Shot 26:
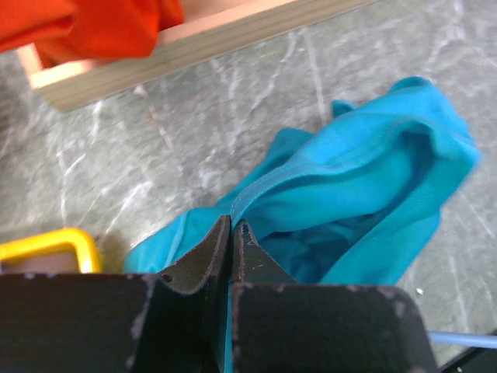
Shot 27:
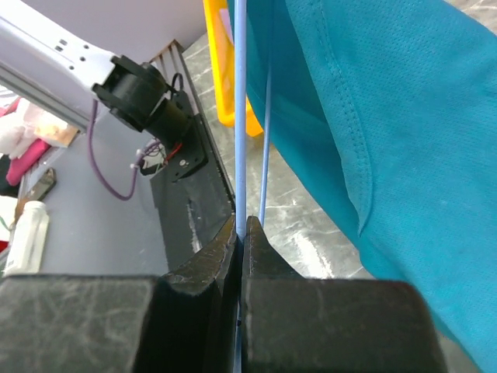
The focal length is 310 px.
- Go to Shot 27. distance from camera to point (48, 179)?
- 734 millimeters.
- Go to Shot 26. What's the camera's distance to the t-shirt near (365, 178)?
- 240 millimeters.
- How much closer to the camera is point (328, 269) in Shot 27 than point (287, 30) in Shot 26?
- 73 millimeters.
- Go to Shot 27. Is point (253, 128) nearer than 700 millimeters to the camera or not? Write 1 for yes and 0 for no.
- 1
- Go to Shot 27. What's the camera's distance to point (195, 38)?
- 696 millimeters.
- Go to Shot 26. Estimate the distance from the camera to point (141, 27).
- 248 millimeters.
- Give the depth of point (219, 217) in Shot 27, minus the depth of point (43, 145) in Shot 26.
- 85 millimeters.
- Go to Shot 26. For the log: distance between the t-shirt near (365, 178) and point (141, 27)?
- 220 millimeters.
